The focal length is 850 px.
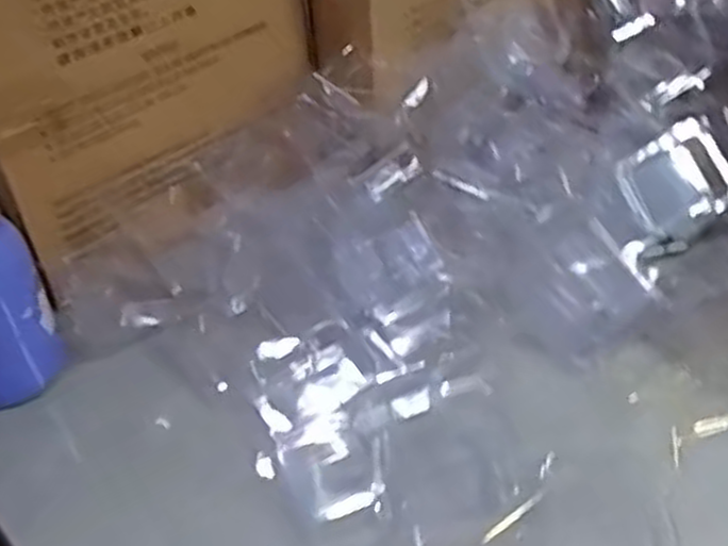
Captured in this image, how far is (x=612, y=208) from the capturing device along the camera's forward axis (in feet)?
2.49

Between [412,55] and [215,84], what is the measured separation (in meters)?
0.17

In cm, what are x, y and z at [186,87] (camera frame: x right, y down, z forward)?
(-13.9, -14.6, 67.8)

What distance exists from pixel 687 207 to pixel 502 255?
0.564 ft

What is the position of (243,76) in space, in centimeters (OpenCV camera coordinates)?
(-10.0, -16.4, 71.1)

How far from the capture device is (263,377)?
1.950 ft

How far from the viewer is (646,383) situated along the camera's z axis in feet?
1.93

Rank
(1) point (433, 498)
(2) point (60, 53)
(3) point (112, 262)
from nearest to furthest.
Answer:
(1) point (433, 498)
(2) point (60, 53)
(3) point (112, 262)

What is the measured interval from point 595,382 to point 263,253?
0.27 m

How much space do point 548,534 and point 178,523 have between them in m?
0.23

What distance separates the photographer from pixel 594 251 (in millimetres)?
662

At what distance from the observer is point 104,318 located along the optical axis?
26.31 inches

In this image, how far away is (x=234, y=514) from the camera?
538 millimetres

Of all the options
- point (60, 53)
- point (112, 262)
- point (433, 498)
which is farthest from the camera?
point (112, 262)

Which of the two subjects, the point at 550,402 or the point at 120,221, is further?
the point at 120,221

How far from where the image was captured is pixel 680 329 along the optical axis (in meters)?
0.62

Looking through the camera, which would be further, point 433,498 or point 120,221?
point 120,221

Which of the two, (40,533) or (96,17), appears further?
(96,17)

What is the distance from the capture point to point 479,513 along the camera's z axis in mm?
511

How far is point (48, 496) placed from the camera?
1.813ft

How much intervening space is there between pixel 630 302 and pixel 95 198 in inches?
16.44

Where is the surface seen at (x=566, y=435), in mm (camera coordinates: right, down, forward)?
(133, 107, 550)

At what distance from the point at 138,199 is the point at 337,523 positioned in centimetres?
31.4
